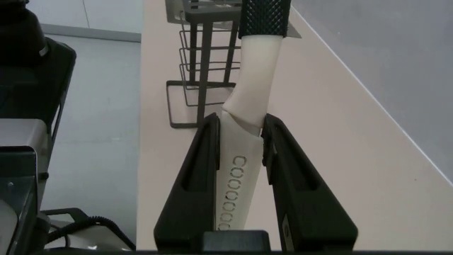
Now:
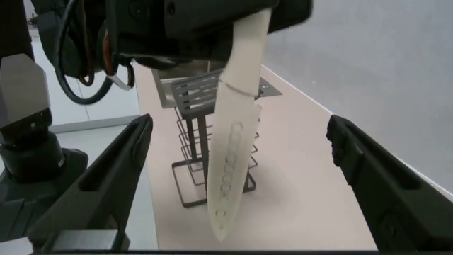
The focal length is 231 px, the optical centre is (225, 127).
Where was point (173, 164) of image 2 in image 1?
[168, 82]
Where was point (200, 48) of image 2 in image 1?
out of view
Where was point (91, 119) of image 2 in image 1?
[91, 27]
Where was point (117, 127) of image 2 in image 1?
[116, 42]
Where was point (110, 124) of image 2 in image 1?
[109, 37]
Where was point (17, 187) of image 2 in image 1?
out of view
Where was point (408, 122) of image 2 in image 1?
[428, 98]
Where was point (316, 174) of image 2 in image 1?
[316, 127]
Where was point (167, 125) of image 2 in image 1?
[169, 41]
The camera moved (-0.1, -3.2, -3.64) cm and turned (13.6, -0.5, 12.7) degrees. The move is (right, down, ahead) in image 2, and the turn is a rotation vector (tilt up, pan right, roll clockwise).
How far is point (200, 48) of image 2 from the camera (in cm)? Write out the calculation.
Match in image 1: out of view, so can't triangulate
Estimated depth ≈ 15.9 cm
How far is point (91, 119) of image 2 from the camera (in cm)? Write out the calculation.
Match in image 1: (91, 27)
Lens distortion: small
With the camera's turn undone = (91, 27) rotated by (-13.6, 0.5, -12.7) degrees = (89, 116)
Parallax in y = 116 - 119 = -3 px, too small to triangulate
Estimated depth ≈ 175.0 cm
